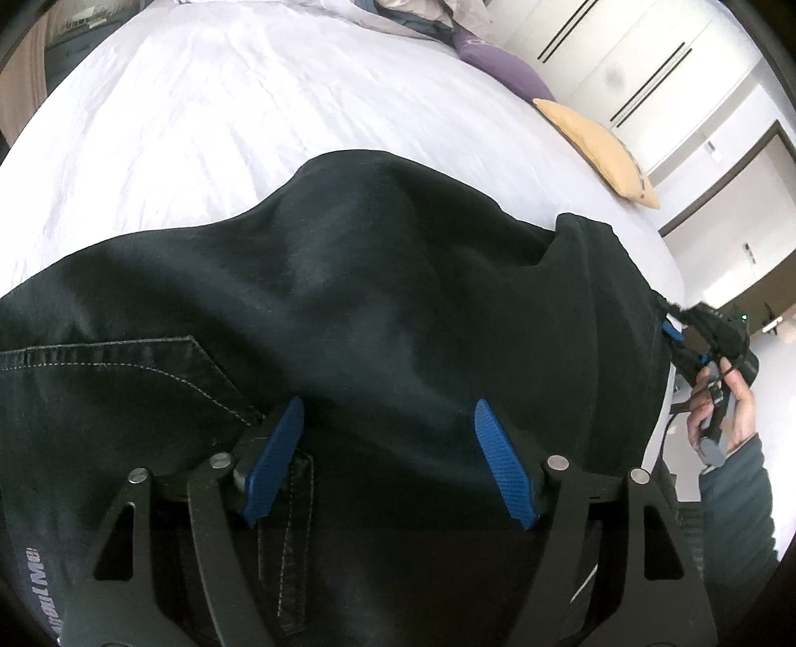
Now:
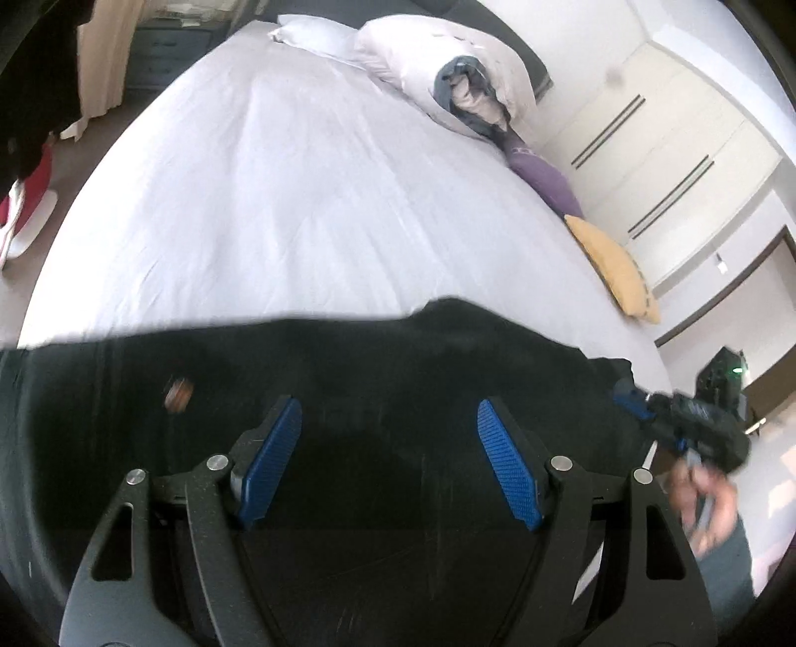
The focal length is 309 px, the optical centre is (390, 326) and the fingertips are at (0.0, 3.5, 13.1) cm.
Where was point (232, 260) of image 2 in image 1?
[66, 212]
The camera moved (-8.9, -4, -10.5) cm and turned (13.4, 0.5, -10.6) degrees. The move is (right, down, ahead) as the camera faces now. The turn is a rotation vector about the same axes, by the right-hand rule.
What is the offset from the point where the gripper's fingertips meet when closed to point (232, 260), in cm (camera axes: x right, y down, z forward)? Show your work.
Same point in image 1: (66, 212)
Lens distortion: too large to triangulate
Depth by eye ≈ 24.1 cm
Right of the camera ≈ -13.9 cm
Down from the camera ≈ -5.8 cm
From the fingertips = (right, down, depth) − fingertips = (-13.9, -5.8, 24.1) − (0.0, 3.5, 13.1) = (-13.9, -9.3, 11.0) cm
Would closing now pinch that exact spot? no
